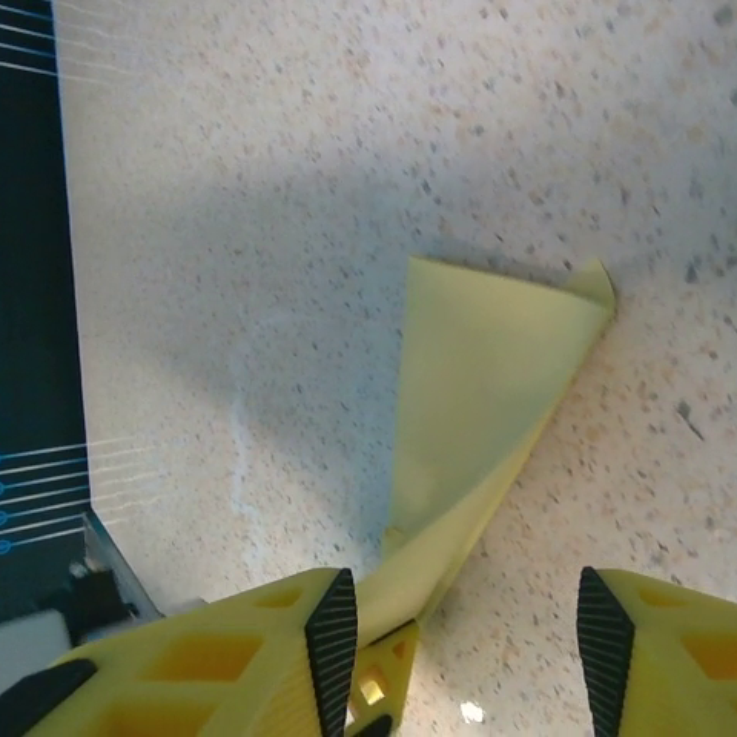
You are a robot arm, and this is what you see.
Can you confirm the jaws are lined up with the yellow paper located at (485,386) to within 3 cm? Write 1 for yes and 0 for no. 1
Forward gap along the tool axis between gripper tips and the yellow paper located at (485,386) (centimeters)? 9.6 cm along the approach axis.
